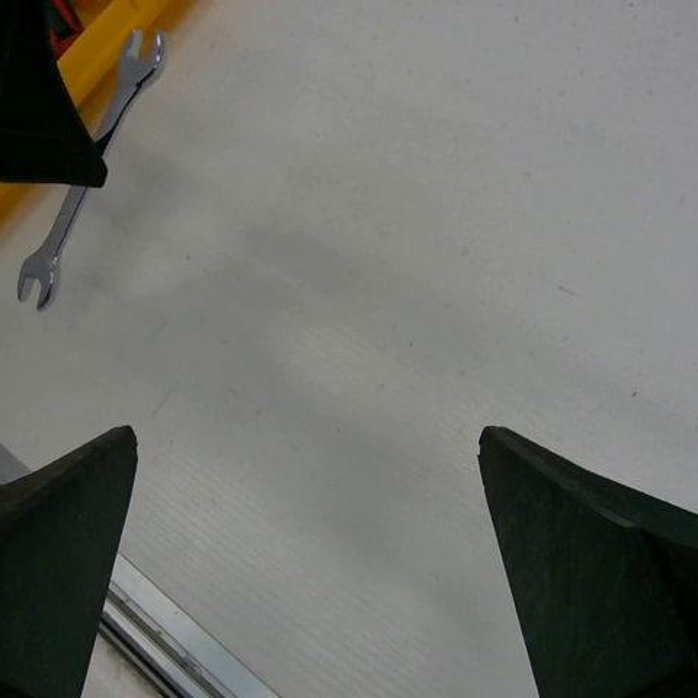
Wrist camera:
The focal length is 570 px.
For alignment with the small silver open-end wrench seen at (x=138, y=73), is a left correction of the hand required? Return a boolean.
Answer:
True
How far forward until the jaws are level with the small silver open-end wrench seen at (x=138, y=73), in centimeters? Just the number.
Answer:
22
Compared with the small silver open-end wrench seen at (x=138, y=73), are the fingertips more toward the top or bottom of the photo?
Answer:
Bottom
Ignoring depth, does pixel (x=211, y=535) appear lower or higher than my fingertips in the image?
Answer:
Lower
